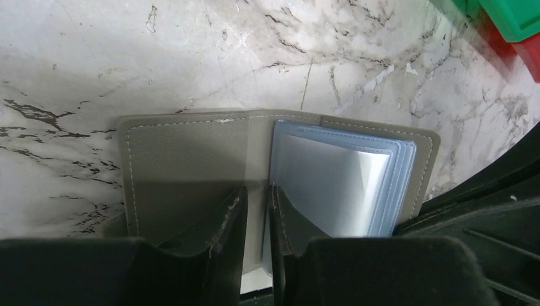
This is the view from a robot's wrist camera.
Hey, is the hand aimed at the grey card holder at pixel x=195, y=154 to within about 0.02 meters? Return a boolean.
false
